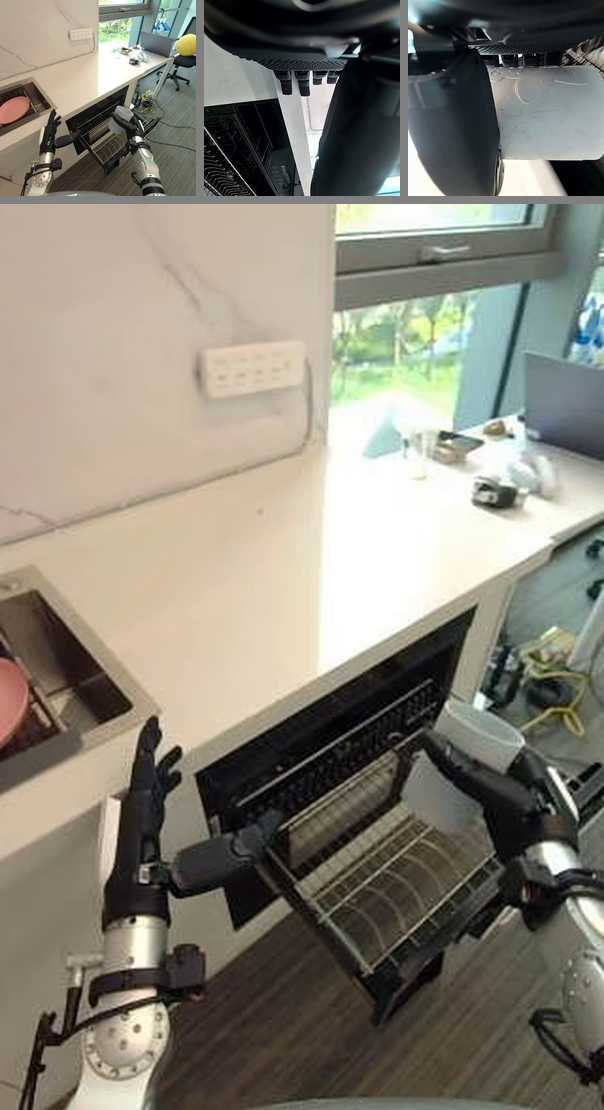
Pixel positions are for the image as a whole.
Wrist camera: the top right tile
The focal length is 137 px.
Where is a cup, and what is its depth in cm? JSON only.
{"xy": [550, 115], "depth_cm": 7.6}
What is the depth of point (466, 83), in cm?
4.6
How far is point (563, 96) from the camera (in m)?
0.080
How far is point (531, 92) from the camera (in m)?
0.081
